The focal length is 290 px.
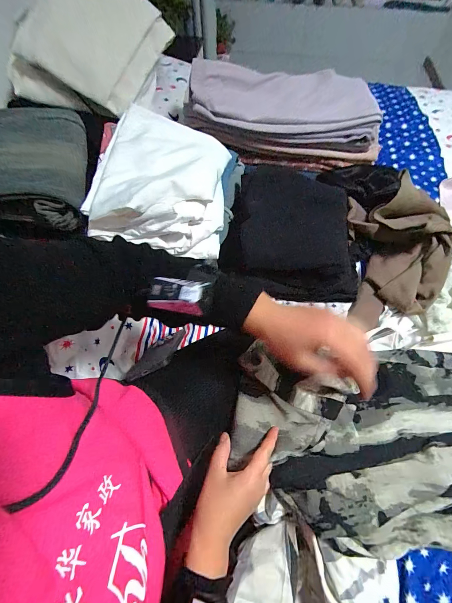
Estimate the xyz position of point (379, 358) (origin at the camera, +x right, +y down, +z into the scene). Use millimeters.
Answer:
(248, 92, 467)

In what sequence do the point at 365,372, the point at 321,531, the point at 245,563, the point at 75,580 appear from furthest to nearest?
the point at 245,563
the point at 321,531
the point at 365,372
the point at 75,580

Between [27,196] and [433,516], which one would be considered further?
[27,196]

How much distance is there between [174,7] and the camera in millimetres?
1247

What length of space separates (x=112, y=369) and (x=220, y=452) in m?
0.294

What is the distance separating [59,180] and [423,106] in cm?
117.4

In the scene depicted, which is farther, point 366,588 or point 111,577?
point 366,588

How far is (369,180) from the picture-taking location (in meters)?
0.709

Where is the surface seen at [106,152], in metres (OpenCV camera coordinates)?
(-0.229, -0.286, 0.551)

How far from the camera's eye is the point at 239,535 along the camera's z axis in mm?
444

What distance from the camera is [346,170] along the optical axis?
28.30 inches

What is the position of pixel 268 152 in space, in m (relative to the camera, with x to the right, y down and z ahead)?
(0.109, -0.382, 0.738)

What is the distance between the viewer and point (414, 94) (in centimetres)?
102.3

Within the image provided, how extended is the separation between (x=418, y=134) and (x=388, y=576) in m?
1.093

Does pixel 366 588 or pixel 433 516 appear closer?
pixel 366 588

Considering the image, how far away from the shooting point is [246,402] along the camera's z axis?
391 millimetres

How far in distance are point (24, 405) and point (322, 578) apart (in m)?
0.414

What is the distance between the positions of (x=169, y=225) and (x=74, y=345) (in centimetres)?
29.4

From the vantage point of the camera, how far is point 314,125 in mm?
685

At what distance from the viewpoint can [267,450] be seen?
0.356 m

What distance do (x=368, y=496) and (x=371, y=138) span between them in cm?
72.7

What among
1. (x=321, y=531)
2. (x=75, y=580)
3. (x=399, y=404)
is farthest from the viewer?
(x=399, y=404)

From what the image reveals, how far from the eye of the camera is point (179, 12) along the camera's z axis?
4.019 ft
